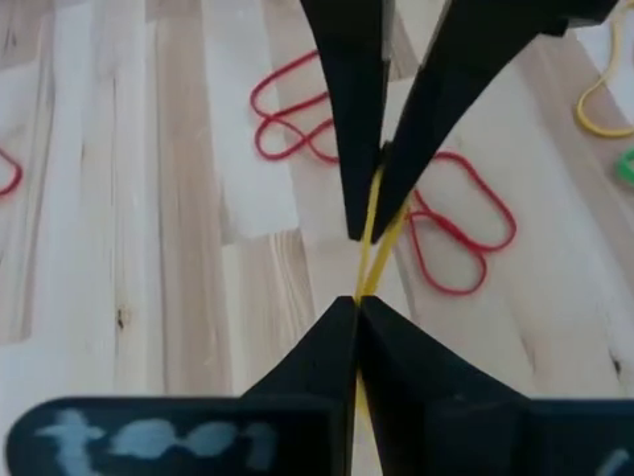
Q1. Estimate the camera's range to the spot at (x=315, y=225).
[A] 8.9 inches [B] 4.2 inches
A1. A

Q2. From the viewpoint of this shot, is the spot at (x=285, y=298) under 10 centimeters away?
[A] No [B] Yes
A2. A

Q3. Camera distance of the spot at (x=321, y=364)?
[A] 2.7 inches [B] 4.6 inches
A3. A

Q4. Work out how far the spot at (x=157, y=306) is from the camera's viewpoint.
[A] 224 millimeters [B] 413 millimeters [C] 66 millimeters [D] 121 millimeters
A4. A

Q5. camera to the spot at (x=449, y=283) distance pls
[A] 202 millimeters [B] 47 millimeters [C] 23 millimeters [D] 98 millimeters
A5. A

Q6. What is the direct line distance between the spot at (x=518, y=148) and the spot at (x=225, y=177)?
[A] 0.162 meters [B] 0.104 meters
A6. A

